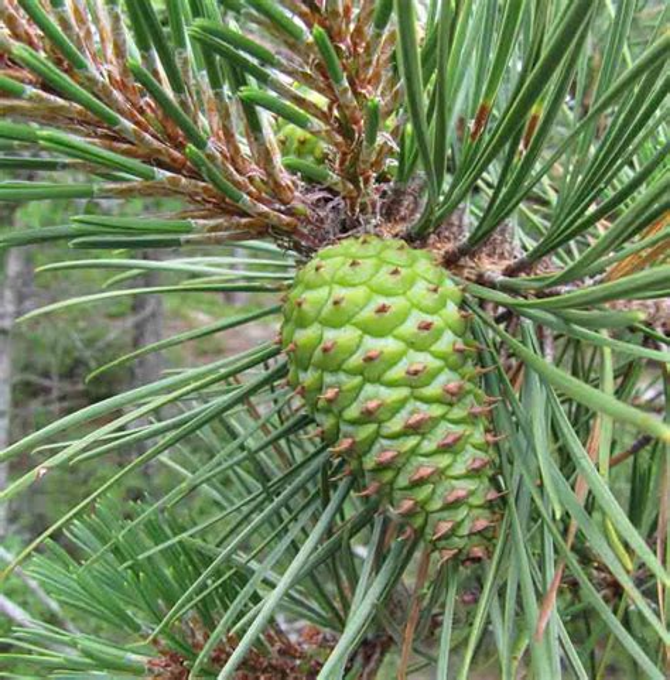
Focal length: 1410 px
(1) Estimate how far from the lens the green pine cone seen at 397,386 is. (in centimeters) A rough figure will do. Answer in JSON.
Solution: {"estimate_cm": 28}
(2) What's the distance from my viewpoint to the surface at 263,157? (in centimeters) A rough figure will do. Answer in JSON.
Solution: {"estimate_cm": 29}
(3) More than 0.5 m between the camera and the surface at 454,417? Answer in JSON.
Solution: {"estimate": false}
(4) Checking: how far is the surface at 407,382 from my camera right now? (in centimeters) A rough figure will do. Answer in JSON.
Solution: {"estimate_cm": 28}
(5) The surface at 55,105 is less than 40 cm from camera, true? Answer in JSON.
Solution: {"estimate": true}
